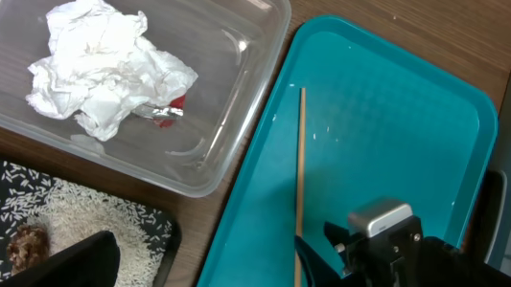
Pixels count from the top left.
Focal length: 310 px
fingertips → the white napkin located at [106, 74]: 9.6 inches
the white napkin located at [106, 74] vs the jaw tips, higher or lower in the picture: higher
